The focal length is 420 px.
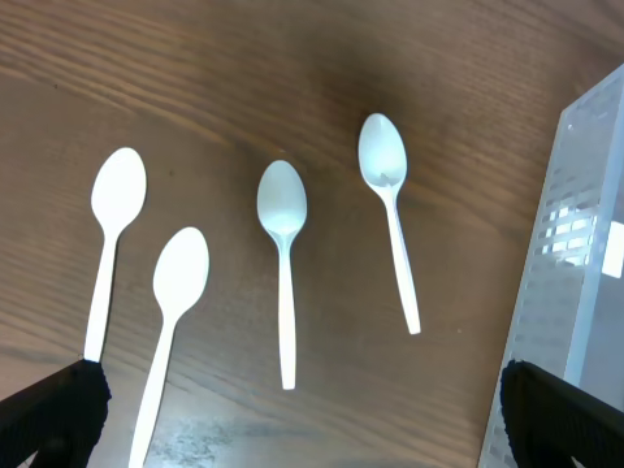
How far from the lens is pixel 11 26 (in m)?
0.318

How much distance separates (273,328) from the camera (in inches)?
12.07

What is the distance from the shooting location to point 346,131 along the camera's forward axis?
1.110ft

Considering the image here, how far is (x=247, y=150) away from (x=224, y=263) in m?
0.089

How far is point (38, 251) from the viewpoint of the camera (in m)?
0.294

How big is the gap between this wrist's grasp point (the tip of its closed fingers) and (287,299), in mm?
217

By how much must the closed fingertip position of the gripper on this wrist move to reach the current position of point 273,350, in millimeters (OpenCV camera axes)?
(-24, 50, 209)

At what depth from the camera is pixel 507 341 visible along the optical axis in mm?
328

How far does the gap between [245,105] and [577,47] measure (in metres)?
0.300

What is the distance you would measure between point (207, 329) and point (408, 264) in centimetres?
15.8

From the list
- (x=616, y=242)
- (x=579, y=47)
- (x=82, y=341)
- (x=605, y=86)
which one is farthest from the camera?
(x=579, y=47)

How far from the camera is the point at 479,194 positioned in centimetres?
34.4

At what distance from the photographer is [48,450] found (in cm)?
7.9

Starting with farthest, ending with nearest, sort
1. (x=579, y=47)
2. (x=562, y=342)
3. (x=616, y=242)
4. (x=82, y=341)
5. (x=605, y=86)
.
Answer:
(x=579, y=47)
(x=616, y=242)
(x=605, y=86)
(x=82, y=341)
(x=562, y=342)

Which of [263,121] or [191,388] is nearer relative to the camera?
[191,388]

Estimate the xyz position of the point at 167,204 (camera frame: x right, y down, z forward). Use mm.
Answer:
(-108, -22, 311)

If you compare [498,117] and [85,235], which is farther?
[498,117]

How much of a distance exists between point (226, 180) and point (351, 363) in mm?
165

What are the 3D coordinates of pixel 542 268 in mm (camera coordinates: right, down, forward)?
(169, 25, 313)

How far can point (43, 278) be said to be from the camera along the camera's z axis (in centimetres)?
29.1

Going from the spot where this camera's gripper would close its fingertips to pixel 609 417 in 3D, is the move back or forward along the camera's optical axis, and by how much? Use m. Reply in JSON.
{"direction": "back", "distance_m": 0.028}

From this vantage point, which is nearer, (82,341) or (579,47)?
(82,341)

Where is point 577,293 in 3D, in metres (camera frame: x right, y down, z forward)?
(0.159, 0.035, 0.255)

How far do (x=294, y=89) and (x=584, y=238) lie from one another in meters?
0.232

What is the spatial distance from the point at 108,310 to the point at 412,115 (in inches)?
10.93

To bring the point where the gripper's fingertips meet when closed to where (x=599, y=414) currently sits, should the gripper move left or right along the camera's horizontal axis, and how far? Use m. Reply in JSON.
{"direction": "right", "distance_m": 0.050}

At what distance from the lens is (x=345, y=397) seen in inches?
12.03
